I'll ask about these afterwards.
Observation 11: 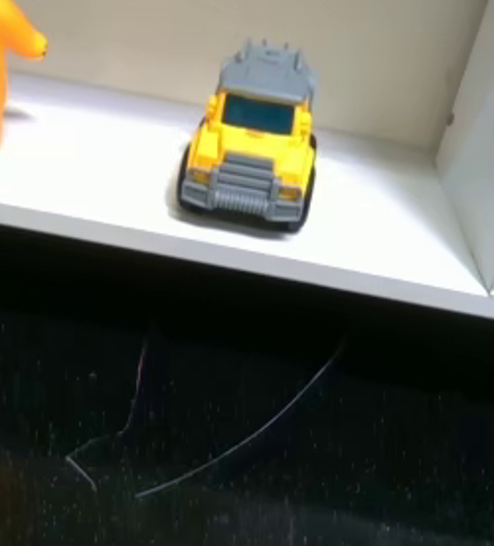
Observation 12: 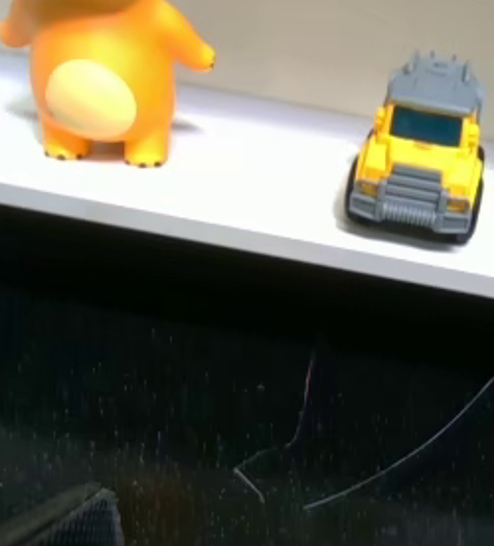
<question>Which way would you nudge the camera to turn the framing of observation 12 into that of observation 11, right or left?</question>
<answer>right</answer>
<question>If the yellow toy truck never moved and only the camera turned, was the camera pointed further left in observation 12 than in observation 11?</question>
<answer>yes</answer>
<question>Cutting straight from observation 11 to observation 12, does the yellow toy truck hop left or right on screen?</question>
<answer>right</answer>
